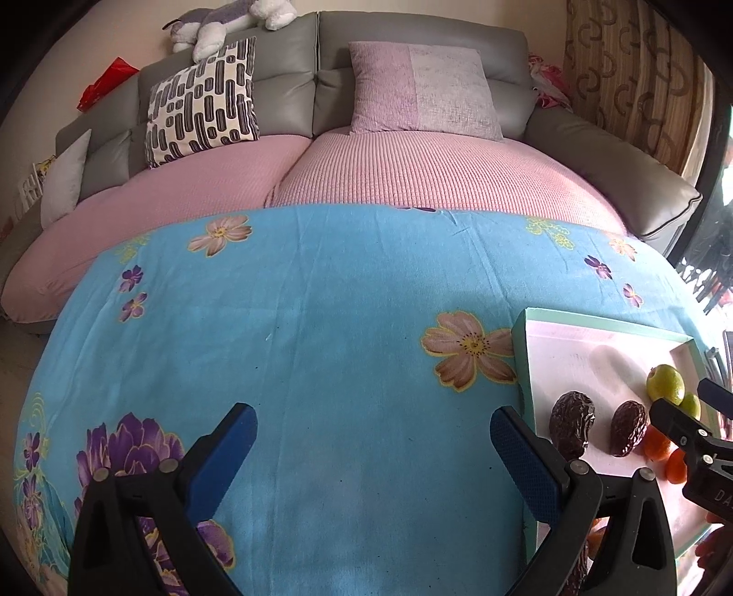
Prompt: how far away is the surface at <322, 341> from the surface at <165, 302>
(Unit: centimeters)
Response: 18 cm.

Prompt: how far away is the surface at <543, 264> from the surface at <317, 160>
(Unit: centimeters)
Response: 44 cm.

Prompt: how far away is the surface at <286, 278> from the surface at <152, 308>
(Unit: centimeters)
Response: 16 cm.

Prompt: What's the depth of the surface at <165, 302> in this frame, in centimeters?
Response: 24 cm.

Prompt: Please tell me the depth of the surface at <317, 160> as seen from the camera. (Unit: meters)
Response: 0.47 m.

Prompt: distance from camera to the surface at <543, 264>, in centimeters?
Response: 28 cm.

